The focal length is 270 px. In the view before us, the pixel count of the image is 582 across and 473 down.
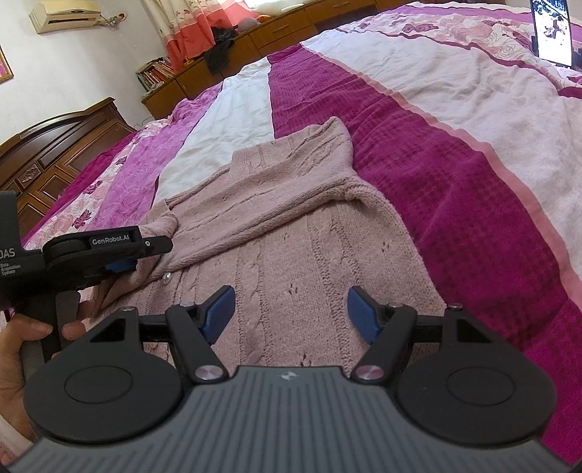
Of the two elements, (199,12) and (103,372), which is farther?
(199,12)

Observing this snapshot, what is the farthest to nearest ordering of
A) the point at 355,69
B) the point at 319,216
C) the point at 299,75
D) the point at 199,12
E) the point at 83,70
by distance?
1. the point at 199,12
2. the point at 83,70
3. the point at 299,75
4. the point at 355,69
5. the point at 319,216

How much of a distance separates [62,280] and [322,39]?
1.26 meters

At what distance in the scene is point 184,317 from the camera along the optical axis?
0.272 feet

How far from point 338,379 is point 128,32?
329.8 cm

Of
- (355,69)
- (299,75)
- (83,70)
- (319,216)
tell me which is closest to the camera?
(319,216)

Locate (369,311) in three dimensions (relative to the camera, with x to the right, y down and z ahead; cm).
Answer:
(3.0, 3.3, 9.8)

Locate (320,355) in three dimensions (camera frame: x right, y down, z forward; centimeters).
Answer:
(1.7, 7.3, 14.2)

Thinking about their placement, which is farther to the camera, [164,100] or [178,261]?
[164,100]

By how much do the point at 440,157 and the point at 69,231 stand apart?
0.97m

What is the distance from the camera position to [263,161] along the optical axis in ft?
1.20

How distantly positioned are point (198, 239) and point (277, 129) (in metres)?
0.25

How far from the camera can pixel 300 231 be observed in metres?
0.21

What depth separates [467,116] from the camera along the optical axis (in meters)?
0.22

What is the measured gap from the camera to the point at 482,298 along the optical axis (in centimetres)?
11.1

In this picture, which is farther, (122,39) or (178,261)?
(122,39)

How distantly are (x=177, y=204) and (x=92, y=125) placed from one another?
1.69 m

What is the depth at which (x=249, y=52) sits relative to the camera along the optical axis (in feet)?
6.41

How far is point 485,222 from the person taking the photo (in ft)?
0.42

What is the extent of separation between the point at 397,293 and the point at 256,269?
0.11 meters

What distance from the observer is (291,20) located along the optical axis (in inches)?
70.98

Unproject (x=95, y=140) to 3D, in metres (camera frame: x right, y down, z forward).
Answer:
(-1.260, -0.561, 1.362)

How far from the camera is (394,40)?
527 mm
